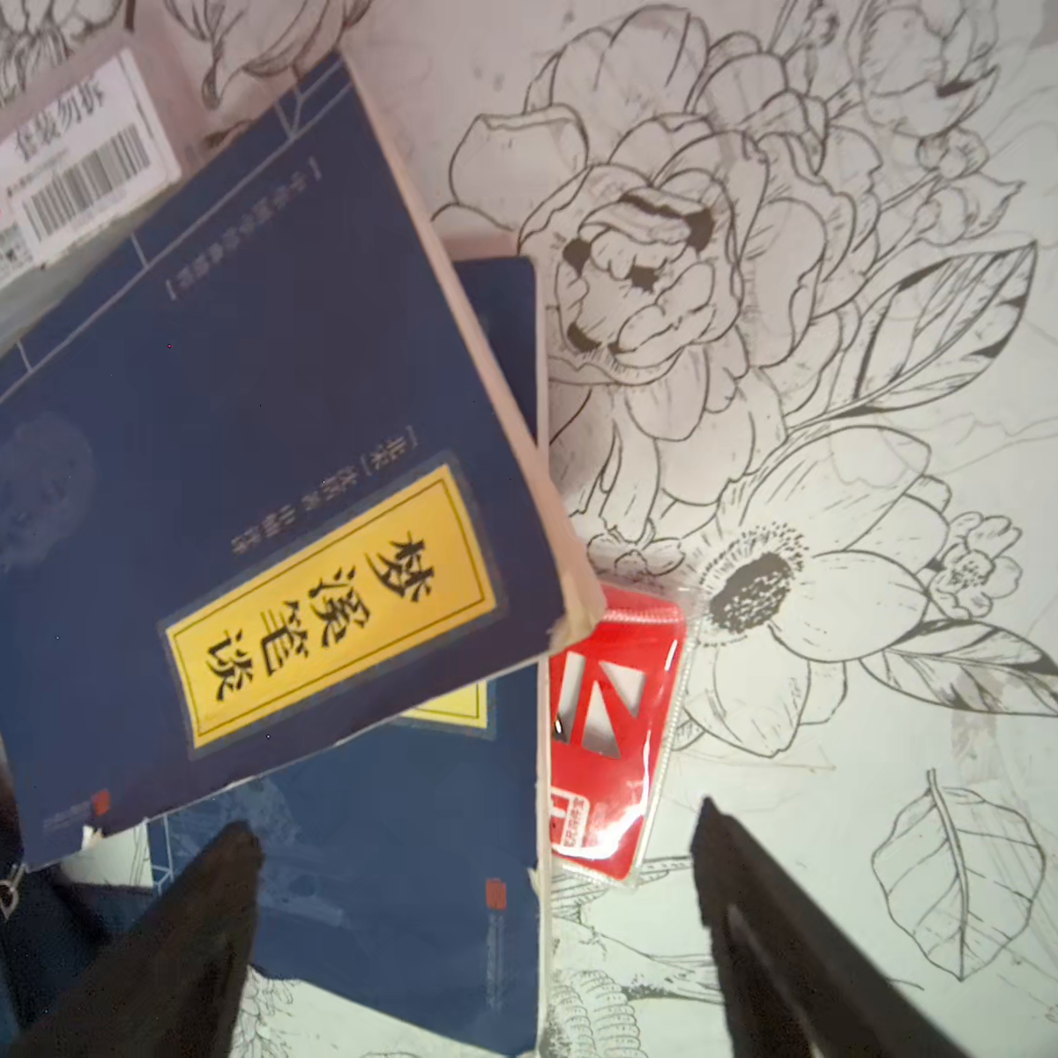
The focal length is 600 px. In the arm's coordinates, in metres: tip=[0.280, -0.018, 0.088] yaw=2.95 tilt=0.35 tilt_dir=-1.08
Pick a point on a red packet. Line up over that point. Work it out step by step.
Red packet: at (612, 674)
Spot straight below the gripper: (518, 693)
Offset right in the picture ≈ 0.022 m
Offset up in the picture ≈ -0.002 m
Picture right, in the arm's axes = (cos(yaw), sin(yaw)) = (cos(2.95), sin(2.95)) = (-0.982, 0.190)
Picture up, in the arm's axes = (-sin(yaw), cos(yaw)) = (-0.190, -0.982)
Move = offset right × picture right + offset up × picture up = 0.022 × (-0.982, 0.190) + (-0.002) × (-0.190, -0.982) = (-0.021, 0.006) m
Goal = tip + move = (0.280, -0.018) + (-0.021, 0.006) = (0.259, -0.012) m
Distance to move = √((-0.021)² + 0.006²) = 0.022 m
Lined up before moving (within 0.02 m)? 0.022 ≥ 0.02, so no
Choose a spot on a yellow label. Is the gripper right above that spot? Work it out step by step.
Yellow label: at (389, 582)
Spot straight below the gripper: (518, 693)
Offset right in the picture ≈ -0.026 m
Offset up in the picture ≈ 0.030 m
Picture right, in the arm's axes = (cos(yaw), sin(yaw)) = (cos(2.95), sin(2.95)) = (-0.982, 0.190)
Picture up, in the arm's axes = (-sin(yaw), cos(yaw)) = (-0.190, -0.982)
Move = offset right × picture right + offset up × picture up = -0.026 × (-0.982, 0.190) + 0.030 × (-0.190, -0.982) = (0.020, -0.034) m
Goal = tip + move = (0.280, -0.018) + (0.020, -0.034) = (0.300, -0.052) m
Distance to move = √(0.020² + (-0.034)²) = 0.039 m
Lined up (within 0.02 m)? 0.039 ≥ 0.02, so no
